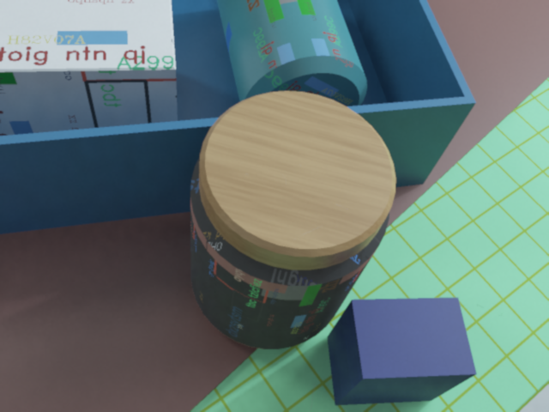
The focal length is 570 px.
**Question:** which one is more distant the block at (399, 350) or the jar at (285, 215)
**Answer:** That's the block.

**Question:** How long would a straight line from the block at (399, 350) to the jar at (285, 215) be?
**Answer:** The distance is about 8.4 cm.

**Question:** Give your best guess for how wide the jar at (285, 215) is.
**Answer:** My estimate is 7.4 cm.

